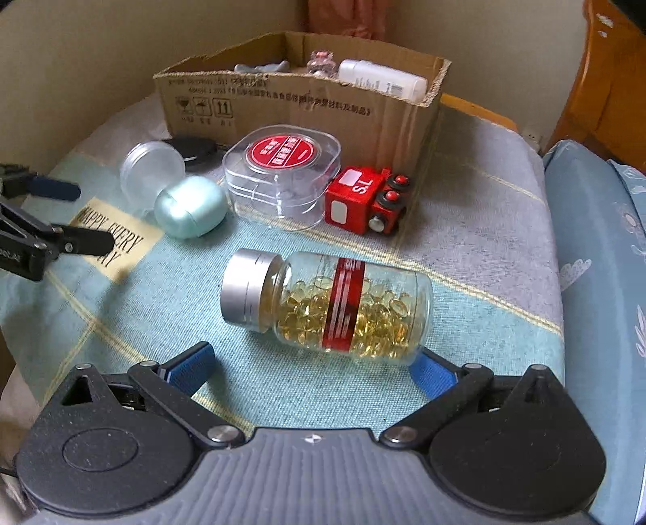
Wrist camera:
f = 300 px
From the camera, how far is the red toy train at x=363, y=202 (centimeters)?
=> 17.8 cm
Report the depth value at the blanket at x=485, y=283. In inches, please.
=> 7.1 in
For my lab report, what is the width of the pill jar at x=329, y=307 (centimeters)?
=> 4.3 cm
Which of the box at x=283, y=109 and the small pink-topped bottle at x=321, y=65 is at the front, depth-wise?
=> the box
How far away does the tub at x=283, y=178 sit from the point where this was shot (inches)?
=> 7.0 in
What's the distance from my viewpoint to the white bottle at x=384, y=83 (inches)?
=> 9.7 in
